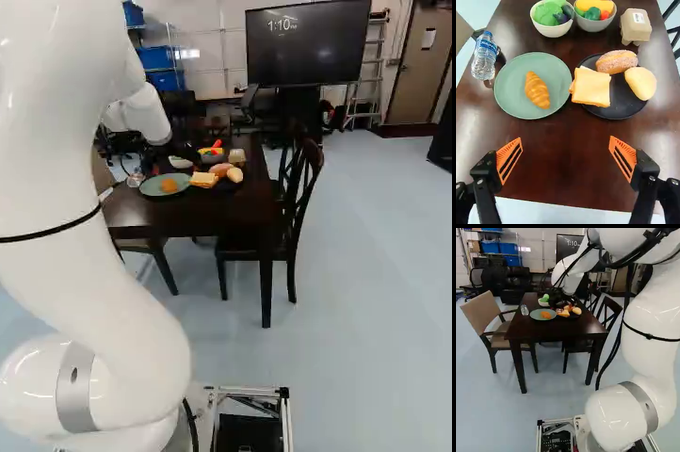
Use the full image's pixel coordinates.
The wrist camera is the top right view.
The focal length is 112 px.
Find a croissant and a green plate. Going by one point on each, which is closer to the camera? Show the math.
Croissant: pixel (537, 90), depth ≈ 33.0 cm
Green plate: pixel (509, 95), depth ≈ 36.8 cm
Comparison: 33.0 < 36.8
Closer to the camera: croissant
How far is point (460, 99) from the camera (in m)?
0.370
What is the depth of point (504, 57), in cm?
42.8
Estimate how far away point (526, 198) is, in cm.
28.3
